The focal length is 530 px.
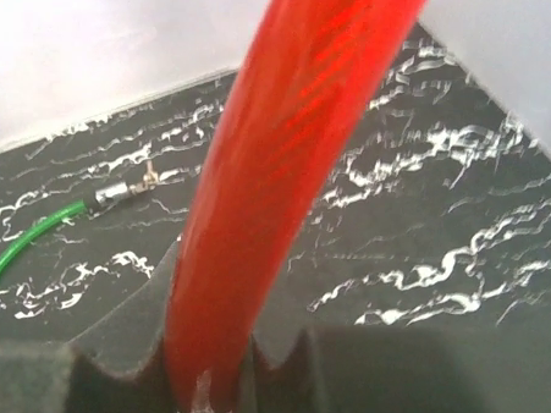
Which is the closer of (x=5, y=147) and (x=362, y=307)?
(x=362, y=307)

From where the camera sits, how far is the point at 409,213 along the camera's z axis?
606 mm

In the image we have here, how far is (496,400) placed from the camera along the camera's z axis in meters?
0.039

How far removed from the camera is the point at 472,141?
65.5 cm

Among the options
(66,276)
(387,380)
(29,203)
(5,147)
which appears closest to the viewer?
(387,380)

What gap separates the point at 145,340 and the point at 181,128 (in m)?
0.653

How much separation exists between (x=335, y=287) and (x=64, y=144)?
0.428 meters

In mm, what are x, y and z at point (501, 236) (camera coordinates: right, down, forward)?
(233, 30, 579)

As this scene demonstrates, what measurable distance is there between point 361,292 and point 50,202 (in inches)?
15.90

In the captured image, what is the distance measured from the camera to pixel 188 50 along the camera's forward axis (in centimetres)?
78.4

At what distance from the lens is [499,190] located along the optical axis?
612 millimetres

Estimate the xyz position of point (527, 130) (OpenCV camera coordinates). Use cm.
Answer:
(29.6, -9.1, 65.7)

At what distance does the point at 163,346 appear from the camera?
83mm

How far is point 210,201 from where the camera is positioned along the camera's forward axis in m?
0.066

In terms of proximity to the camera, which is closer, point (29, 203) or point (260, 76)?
point (260, 76)

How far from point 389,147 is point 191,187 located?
24.8 cm

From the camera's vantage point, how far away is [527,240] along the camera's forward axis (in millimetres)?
574

